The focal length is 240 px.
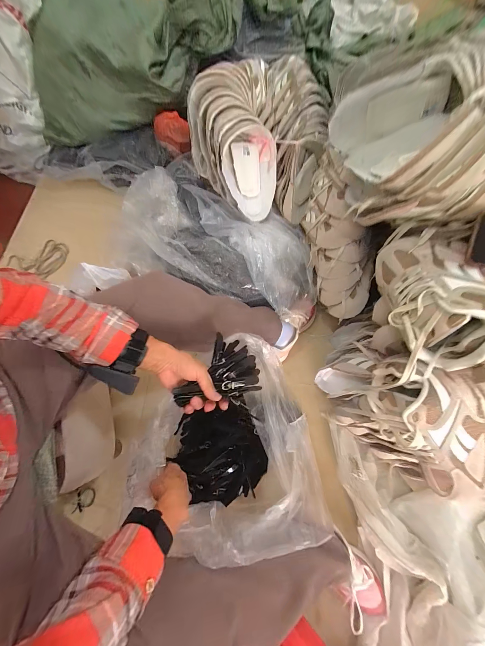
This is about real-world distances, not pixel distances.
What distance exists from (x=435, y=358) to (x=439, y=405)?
2.69 inches

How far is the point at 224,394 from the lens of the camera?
0.41 meters

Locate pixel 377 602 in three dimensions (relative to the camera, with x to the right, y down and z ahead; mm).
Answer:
(283, 587, 505)

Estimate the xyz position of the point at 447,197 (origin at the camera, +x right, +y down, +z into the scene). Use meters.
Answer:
(0.309, -0.190, 0.364)

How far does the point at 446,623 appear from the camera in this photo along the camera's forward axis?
17.88 inches

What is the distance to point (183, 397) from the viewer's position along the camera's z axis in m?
0.39

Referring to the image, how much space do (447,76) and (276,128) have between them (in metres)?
0.41

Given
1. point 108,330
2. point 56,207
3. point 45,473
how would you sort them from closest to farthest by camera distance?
point 108,330, point 45,473, point 56,207

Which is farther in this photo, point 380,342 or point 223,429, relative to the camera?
point 223,429

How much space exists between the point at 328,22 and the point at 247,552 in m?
1.80

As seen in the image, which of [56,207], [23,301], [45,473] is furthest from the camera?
[56,207]

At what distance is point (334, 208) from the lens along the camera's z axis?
1.908 ft

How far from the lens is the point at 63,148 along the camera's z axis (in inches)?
33.41

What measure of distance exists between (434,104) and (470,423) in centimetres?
56.3

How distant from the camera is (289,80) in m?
0.70

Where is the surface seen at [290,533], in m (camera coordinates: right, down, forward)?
(0.075, 0.329, 0.377)

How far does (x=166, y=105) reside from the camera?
850mm

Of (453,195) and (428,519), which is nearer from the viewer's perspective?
(453,195)

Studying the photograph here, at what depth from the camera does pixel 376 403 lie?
0.43m

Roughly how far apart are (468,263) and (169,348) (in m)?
0.47

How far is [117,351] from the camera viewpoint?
0.35 metres

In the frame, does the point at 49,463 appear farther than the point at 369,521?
No

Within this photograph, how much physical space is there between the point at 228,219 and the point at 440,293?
512mm
